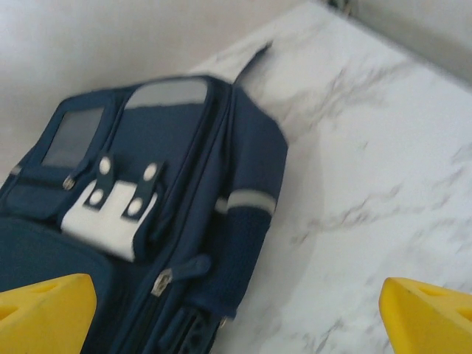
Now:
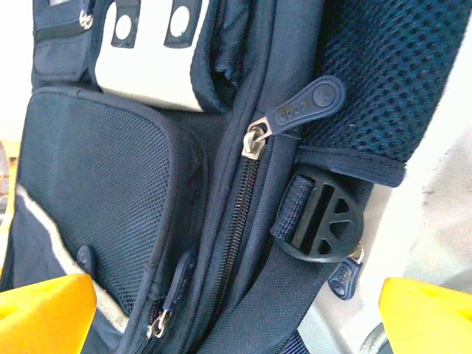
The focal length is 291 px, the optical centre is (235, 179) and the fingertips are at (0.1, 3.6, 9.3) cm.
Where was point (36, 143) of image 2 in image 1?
out of view
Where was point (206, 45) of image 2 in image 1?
[146, 225]
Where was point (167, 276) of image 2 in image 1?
out of view
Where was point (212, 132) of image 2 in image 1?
[136, 275]
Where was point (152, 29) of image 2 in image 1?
[116, 205]
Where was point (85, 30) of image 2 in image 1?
[65, 190]
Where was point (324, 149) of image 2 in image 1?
[197, 295]
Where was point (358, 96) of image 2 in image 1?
[218, 268]
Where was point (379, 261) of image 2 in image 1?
out of view
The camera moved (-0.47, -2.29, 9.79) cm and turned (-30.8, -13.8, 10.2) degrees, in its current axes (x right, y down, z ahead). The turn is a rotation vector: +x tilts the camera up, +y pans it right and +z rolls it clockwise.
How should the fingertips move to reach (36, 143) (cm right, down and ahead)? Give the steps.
In image 1: out of view, so can't triangulate
Estimated depth ≈ 25.1 cm
Right of the camera ≈ -17.4 cm
Down from the camera ≈ -3.1 cm
From the fingertips = (right, down, depth) − fingertips = (-17.4, -3.1, 25.1) − (0.1, 3.6, 9.3) = (-17.5, -6.7, 15.8) cm
If I closed now, would that point be between the fingertips? no
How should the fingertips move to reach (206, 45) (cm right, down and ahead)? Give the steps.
In image 1: (146, 225)
Lens distortion: small, but there's too little parallax to triangulate reliably
Estimated depth ≈ 12.4 cm
Right of the camera = (x − centre x) × depth ÷ focal length = (206 − 235) × 12.4 ÷ 291 = -1.2 cm
Down from the camera = (y − centre y) × depth ÷ focal length = (45 − 179) × 12.4 ÷ 291 = -5.7 cm
From the fingertips = (right, down, depth) − fingertips = (-1.2, -5.7, 12.4) − (0.1, 3.6, 9.3) = (-1.3, -9.3, 3.1) cm
If I closed now, would that point be between the fingertips? no
